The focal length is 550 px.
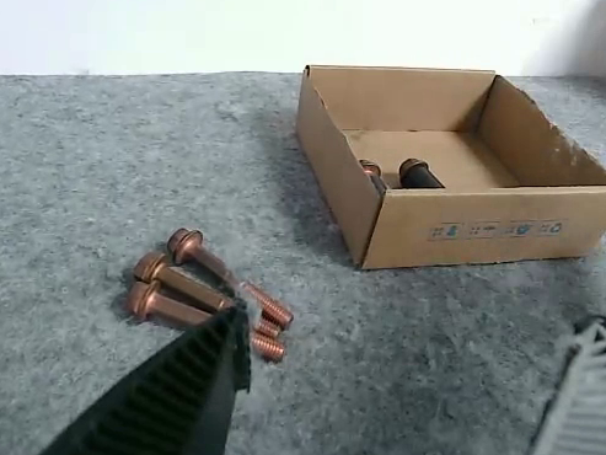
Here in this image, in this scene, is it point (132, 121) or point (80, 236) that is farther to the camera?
point (132, 121)

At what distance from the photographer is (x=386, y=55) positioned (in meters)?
0.53

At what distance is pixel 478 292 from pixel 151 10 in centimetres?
32.5

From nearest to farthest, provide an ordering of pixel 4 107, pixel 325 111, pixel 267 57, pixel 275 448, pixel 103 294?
pixel 275 448, pixel 103 294, pixel 325 111, pixel 4 107, pixel 267 57

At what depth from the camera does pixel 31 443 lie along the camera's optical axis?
0.665 ft

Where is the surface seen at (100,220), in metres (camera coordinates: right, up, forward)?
(-0.113, 0.004, 0.305)

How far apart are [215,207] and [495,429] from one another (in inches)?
7.48

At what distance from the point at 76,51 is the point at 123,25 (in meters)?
0.04

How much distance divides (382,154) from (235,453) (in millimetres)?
255

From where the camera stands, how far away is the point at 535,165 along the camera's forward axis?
0.39m

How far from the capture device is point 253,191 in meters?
0.35

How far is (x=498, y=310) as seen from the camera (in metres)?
0.30

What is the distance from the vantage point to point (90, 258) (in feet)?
0.92

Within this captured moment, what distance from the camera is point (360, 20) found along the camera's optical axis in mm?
497

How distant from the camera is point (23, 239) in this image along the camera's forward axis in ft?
0.94

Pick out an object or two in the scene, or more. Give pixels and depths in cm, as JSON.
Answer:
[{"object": "box", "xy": [481, 228], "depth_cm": 30.4}, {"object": "bolts", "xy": [192, 287], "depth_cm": 26.5}]

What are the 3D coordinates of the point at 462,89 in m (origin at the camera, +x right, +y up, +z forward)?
(0.122, 0.105, 0.428)

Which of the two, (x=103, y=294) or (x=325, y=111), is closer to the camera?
(x=103, y=294)
